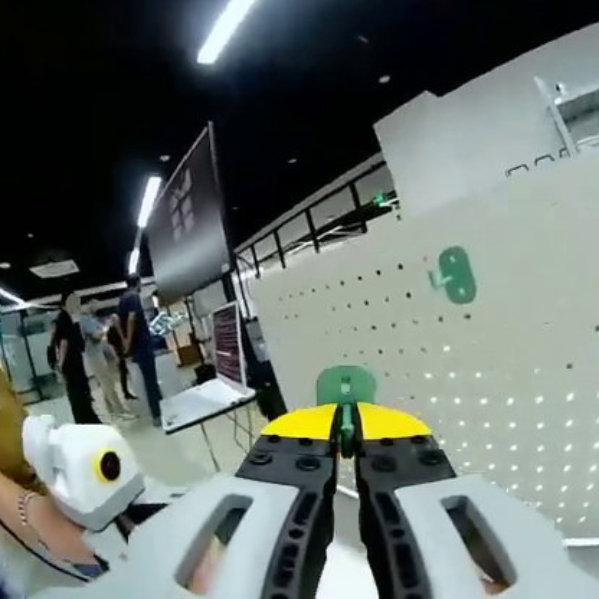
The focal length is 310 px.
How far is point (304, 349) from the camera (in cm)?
39.2
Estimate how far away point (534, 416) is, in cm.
18.5
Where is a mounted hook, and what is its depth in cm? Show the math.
Pixel: (452, 275)
Opposite edges: (443, 251), (460, 305)
Apparent span = √((460 − 443)² + (305 − 251)²) = 57 px
Physical span ≈ 4.5 cm
Depth = focal length × physical span ÷ apparent span = 310 × 4.5 ÷ 57 = 24.5 cm
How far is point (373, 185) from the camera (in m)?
3.839
